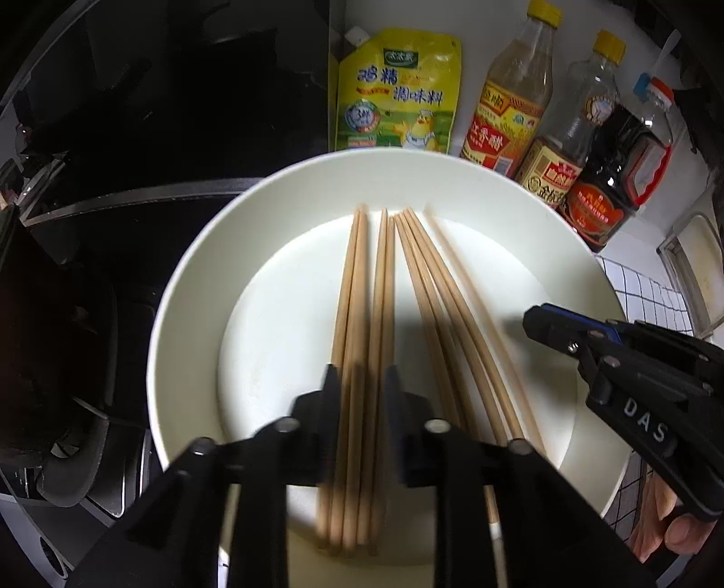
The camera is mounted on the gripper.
<question>Tell me the distance between the camera and the surface at (x=245, y=380). [centimeters] Number only.</question>
<answer>15.4</answer>
<question>Where along the depth axis is the surface at (x=155, y=223), counting from the camera, in centimeters? Number only.</question>
<answer>24.3</answer>
<question>What depth would a depth sensor at the camera report for the surface at (x=550, y=344), in centimeters? Number only.</question>
<answer>11.5</answer>
<question>Give me the difference in range between the surface at (x=509, y=171) and the surface at (x=307, y=535), the first being farther. [centimeters] Number only.</question>
<answer>12.4</answer>
<question>I'd like the distance from the camera to the surface at (x=347, y=359). [centimeters] Number only.</question>
<answer>16.1</answer>
<question>What distance is the surface at (x=424, y=374) from the camera at, in centimeters? Number only.</question>
<answer>16.4</answer>
<question>Report the point-to-point distance between the surface at (x=155, y=223) and the surface at (x=245, y=380). [centimeters] Number only.</question>
<answer>23.3</answer>
